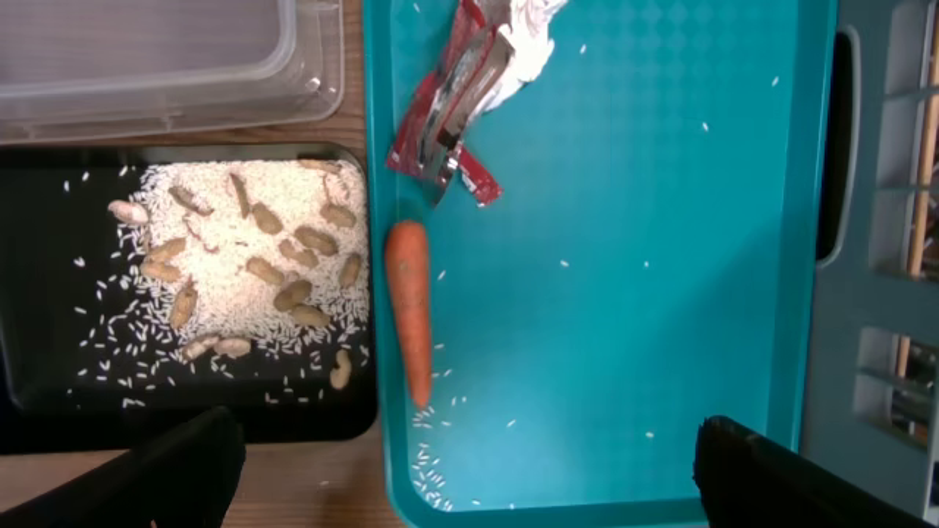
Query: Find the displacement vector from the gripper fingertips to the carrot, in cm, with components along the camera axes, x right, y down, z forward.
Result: [-4.0, -4.3, 20.2]
